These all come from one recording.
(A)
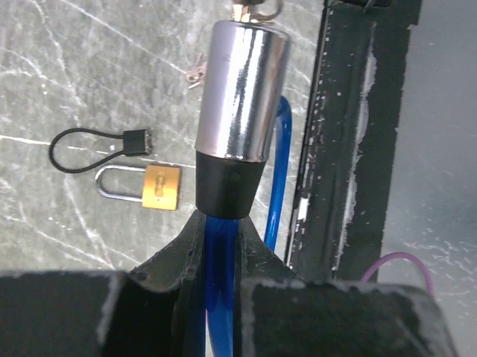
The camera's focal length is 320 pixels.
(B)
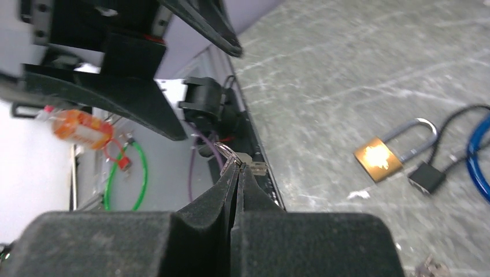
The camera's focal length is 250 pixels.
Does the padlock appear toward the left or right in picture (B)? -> Right
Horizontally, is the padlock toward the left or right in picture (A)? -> Left
